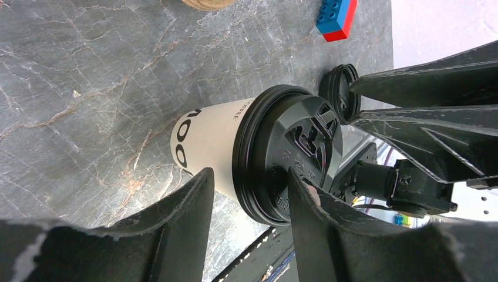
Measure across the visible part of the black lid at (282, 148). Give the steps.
True size ≈ 8.3 cm
Opposite edges: (237, 197), (327, 102)
Apparent size = √((327 - 237)² + (197 - 102)²) = 131 px
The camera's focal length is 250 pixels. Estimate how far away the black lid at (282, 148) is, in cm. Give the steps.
Depth = focal length × true size / apparent size = 250 × 8.3 / 131 = 15.8 cm
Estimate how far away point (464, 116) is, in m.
0.13
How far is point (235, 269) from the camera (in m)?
0.29
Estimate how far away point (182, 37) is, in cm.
21.9
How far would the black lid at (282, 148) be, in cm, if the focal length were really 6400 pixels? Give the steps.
Depth = focal length × true size / apparent size = 6400 × 8.3 / 131 = 405.5 cm
